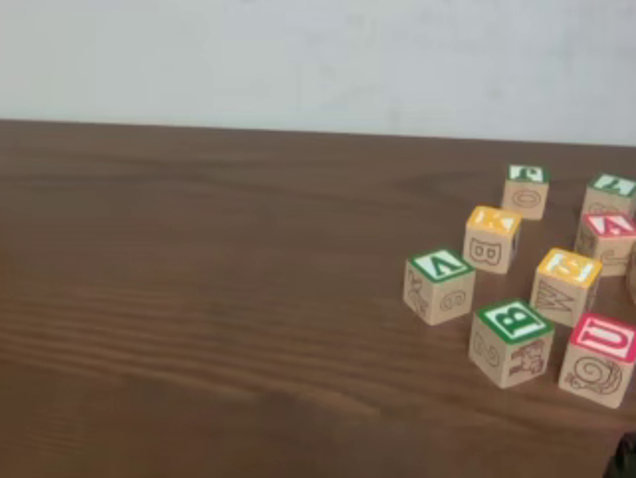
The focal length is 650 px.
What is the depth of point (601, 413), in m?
0.32
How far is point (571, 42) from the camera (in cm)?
54.3
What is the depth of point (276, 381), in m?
0.34
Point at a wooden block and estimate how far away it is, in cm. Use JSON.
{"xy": [605, 348], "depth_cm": 31.1}
